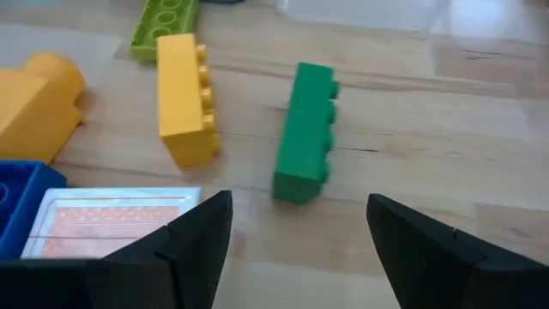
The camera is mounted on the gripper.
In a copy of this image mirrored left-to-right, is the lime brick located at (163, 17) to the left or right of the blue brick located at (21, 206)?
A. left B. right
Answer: A
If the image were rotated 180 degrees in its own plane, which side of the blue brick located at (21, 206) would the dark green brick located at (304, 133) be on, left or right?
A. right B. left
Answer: B
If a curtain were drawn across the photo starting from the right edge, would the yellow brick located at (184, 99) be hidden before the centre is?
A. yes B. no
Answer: B
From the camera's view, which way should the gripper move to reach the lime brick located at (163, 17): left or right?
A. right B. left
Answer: B
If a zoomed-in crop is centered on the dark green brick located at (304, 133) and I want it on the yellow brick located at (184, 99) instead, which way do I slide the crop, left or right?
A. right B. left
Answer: B
